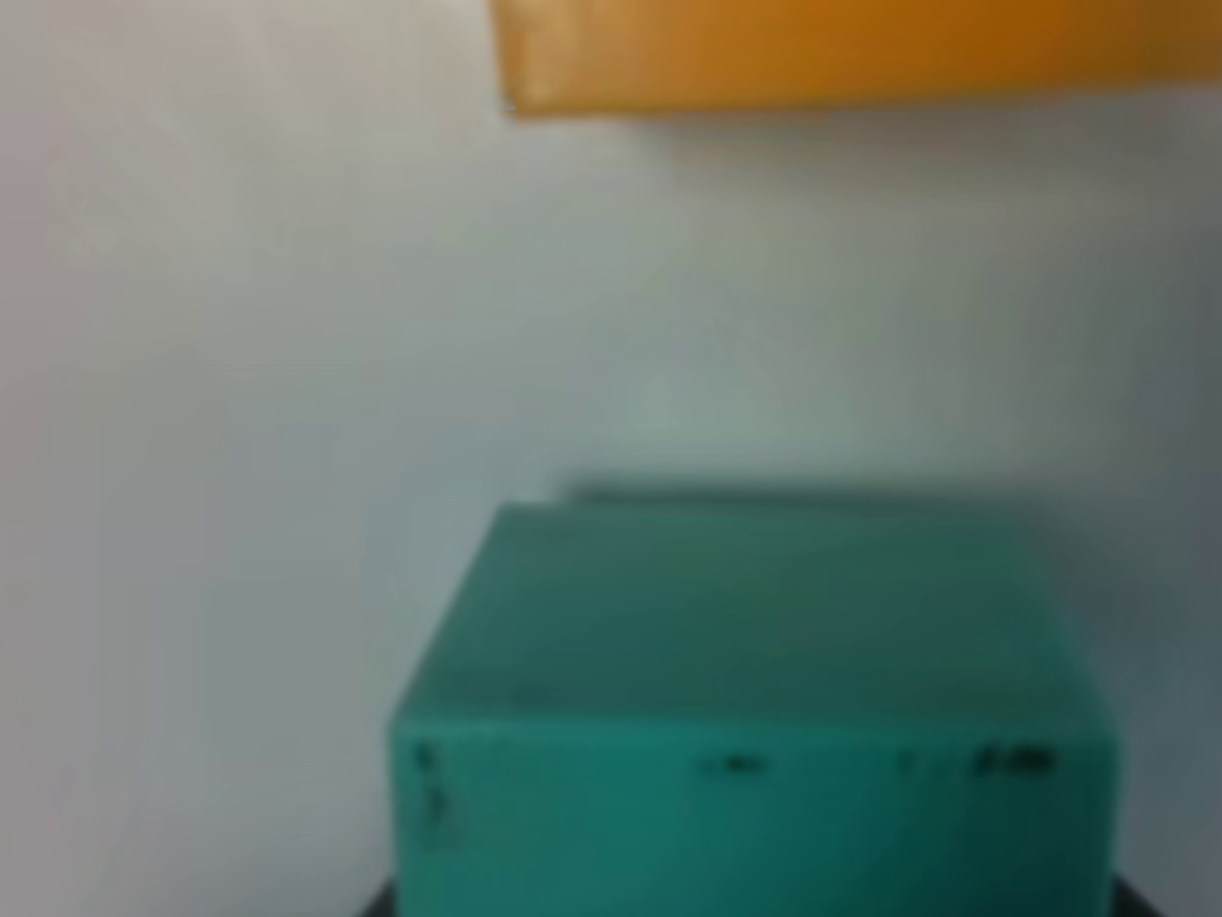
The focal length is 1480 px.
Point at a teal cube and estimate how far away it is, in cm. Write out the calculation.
Location: (749, 783)
Endpoints: (394, 809), (1115, 809)
Size in pixels = 1115 - 394 = 721 px
Real size ≈ 4.5 cm
Distance from the camera = focal length · real size / size in pixels = 1480 · 4.5 / 721 = 9.2 cm
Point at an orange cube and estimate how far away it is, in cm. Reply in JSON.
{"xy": [871, 28], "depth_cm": 9.0}
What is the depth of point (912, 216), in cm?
11.7
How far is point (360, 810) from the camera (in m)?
0.134
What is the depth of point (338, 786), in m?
0.132
